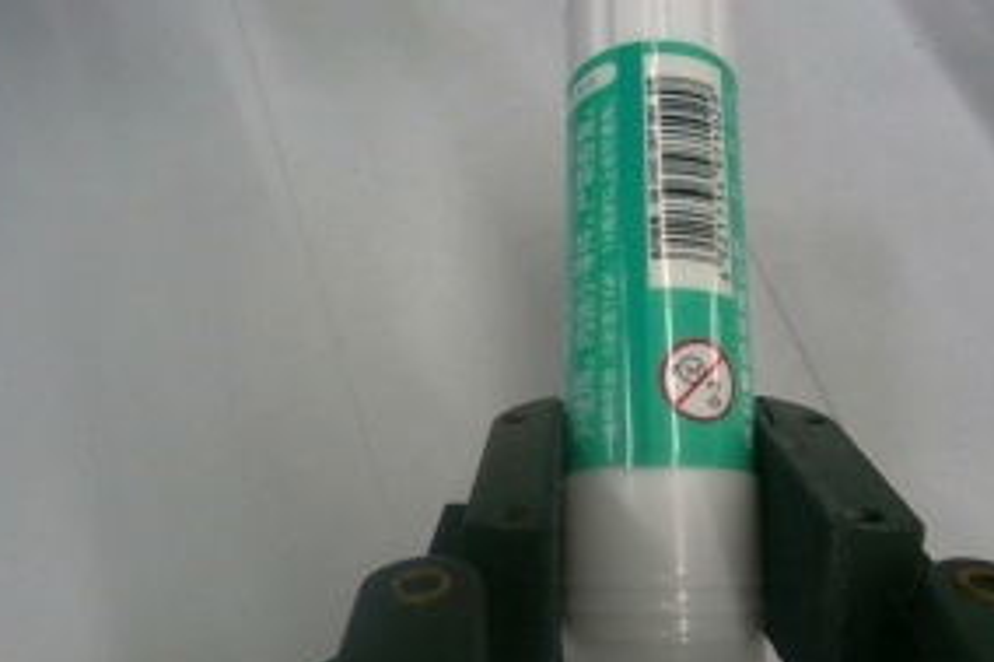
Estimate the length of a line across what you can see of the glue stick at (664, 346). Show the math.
Physical size ≈ 1.9 cm
Edges: (568, 346), (747, 346)
Size in pixels = 747 - 568 = 179 px
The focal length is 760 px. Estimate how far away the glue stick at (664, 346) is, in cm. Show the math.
Depth = focal length · physical size / size in pixels = 760 · 1.9 / 179 = 8.1 cm
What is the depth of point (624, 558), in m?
0.076
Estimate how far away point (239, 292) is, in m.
0.169
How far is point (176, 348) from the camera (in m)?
0.165
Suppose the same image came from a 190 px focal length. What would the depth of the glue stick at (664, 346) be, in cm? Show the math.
Depth = focal length · physical size / size in pixels = 190 · 1.9 / 179 = 2.0 cm
